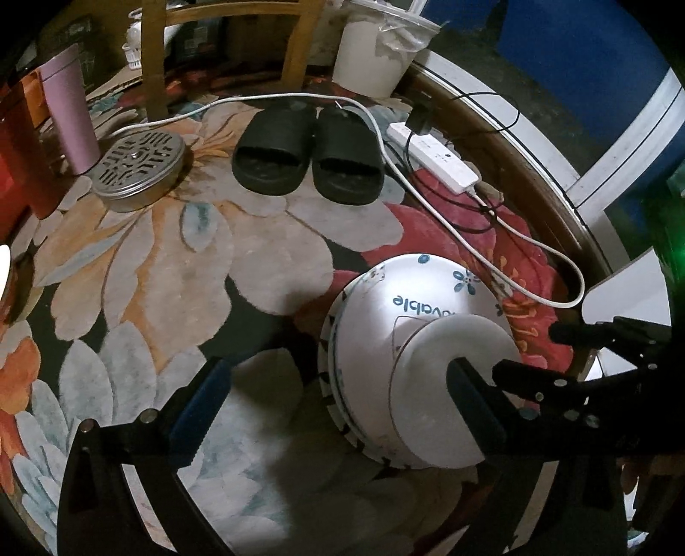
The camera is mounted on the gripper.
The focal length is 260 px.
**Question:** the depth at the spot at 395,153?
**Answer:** 406 millimetres.

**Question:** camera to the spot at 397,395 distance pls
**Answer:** 148 millimetres.

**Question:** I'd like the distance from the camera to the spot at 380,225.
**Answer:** 320 millimetres.

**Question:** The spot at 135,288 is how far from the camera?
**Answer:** 203 millimetres.

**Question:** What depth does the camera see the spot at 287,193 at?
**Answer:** 302 millimetres.

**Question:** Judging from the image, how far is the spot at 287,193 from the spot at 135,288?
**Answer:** 204 millimetres.

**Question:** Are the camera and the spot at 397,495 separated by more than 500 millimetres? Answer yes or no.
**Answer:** No.

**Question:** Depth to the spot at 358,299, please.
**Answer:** 210 millimetres.

